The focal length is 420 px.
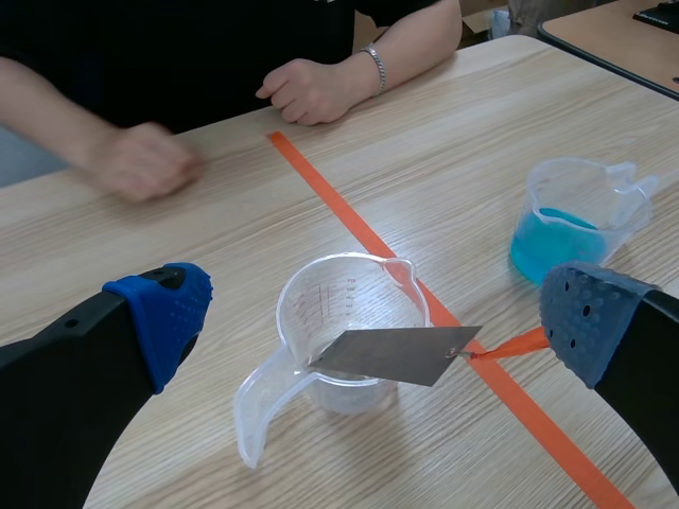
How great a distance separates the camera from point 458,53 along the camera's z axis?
692mm

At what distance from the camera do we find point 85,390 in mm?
73

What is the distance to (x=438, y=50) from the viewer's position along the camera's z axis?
0.64 m

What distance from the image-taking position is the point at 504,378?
32.0cm

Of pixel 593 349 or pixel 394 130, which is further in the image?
pixel 394 130

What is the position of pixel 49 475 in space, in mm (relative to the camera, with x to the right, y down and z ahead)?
(-48, 35, 67)

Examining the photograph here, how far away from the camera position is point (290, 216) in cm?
43.3

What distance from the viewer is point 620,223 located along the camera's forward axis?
35.0 cm

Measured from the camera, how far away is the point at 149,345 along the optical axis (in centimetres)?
9.0

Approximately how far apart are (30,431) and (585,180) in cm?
41.5

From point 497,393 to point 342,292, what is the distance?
0.460 ft

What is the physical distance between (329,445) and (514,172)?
0.37 meters

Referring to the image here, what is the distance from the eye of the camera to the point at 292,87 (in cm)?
49.0

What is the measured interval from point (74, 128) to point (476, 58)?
59.3 cm

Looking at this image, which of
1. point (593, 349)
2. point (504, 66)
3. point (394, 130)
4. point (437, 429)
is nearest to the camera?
point (593, 349)

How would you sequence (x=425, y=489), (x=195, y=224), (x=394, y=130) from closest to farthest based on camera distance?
(x=425, y=489), (x=195, y=224), (x=394, y=130)

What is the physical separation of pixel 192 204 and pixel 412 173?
24.7cm

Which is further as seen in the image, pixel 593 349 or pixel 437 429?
pixel 437 429

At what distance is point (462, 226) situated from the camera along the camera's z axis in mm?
427

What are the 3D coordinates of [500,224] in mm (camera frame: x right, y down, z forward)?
(163, -40, 430)

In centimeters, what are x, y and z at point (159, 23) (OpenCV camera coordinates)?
(-20.3, -26.7, 45.8)

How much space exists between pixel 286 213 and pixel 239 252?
6.9 centimetres
